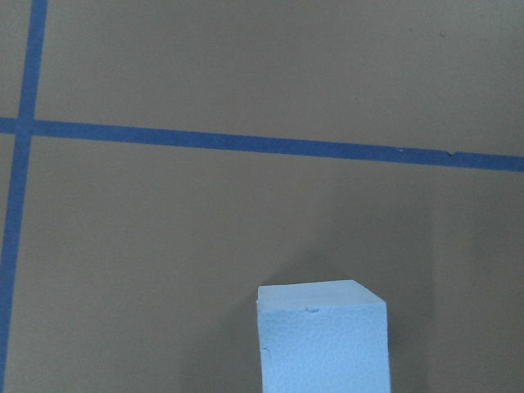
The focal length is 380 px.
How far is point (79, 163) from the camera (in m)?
0.238
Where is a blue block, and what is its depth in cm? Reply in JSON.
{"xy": [322, 331], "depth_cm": 17.3}
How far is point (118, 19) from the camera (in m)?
0.242
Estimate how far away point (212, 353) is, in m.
0.235
